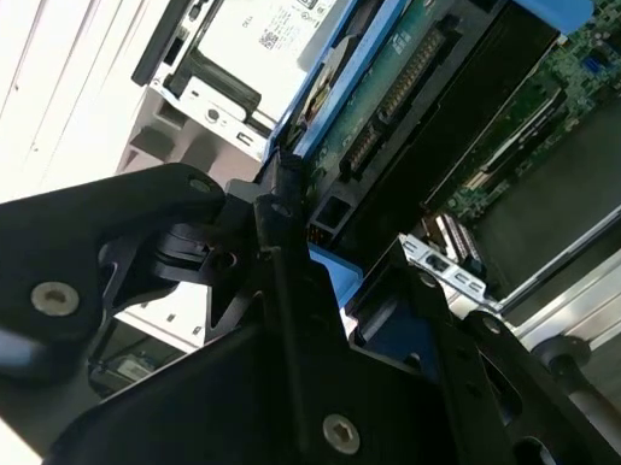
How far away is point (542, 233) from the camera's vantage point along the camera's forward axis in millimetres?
417

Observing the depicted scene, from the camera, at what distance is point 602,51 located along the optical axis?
1.419 ft

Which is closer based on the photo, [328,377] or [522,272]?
[328,377]

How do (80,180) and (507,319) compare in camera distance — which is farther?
(80,180)

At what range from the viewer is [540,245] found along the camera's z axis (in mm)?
407

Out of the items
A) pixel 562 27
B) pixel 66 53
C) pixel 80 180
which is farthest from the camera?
pixel 80 180

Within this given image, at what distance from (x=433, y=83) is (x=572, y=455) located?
87mm

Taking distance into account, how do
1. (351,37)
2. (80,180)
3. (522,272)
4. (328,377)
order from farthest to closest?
1. (80,180)
2. (522,272)
3. (351,37)
4. (328,377)

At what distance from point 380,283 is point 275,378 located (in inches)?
2.58

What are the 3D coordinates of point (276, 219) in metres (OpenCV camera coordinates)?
(-0.008, -0.003, 0.119)

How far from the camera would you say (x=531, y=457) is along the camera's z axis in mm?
100

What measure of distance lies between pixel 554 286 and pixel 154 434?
0.389m

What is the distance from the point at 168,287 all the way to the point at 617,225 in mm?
357

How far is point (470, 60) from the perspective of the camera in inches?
4.49

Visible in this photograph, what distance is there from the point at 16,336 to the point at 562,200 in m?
0.444

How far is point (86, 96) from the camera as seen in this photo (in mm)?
488

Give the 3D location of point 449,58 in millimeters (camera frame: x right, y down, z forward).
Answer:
(33, -42, 115)

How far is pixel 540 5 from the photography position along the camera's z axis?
10.1cm

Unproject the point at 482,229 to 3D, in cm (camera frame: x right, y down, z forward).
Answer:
(18.3, -0.3, 51.2)

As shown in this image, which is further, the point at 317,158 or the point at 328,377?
the point at 317,158

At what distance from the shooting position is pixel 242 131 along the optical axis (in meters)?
0.325

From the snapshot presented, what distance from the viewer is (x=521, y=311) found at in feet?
1.316

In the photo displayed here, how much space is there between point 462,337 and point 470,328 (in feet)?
0.057
